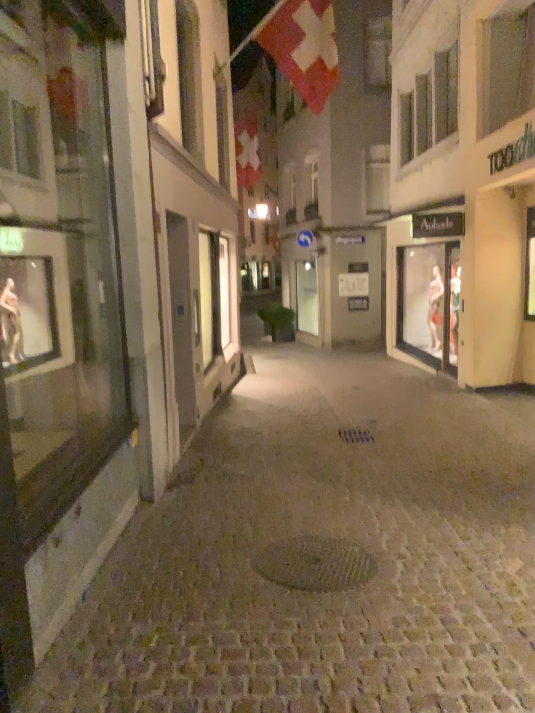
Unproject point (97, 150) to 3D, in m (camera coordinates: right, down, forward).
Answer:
(-1.12, -1.32, 3.95)

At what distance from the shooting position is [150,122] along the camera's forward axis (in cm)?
453

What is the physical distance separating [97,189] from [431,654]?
332cm

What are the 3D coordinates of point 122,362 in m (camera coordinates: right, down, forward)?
(-1.03, 0.10, 4.28)

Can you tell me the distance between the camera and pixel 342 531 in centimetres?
379

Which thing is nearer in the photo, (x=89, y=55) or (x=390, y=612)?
(x=390, y=612)

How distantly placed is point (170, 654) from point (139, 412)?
7.07 feet

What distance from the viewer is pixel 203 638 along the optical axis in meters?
2.61

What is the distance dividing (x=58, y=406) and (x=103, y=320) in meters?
0.70

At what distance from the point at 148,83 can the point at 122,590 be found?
3.55 meters

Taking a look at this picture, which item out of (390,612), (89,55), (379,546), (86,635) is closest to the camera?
(86,635)

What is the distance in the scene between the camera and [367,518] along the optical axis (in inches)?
158

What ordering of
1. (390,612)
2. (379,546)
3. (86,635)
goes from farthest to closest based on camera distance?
1. (379,546)
2. (390,612)
3. (86,635)

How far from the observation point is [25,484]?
108 inches

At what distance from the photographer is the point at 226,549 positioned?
11.6 ft

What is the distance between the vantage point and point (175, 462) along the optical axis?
493cm

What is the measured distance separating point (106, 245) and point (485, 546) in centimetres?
309

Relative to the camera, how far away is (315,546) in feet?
11.7

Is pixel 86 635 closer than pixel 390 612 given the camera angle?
Yes

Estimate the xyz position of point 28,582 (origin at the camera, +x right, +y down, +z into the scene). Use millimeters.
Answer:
(-1025, 1004, 2561)

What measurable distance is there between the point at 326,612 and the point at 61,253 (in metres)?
2.45

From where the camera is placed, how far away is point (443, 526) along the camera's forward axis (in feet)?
12.6

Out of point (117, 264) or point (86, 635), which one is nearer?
point (86, 635)
